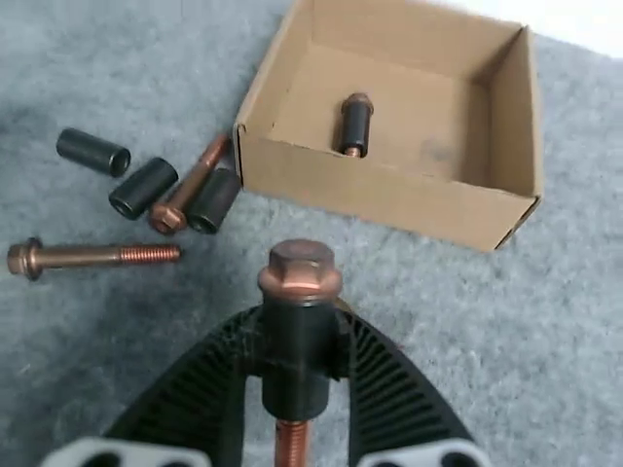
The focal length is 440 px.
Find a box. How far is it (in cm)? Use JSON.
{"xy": [451, 167], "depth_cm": 28.1}
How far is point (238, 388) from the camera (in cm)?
9.5
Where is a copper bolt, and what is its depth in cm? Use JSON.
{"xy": [29, 258], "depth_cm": 20.3}
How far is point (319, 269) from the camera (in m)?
0.100
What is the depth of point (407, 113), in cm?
30.5
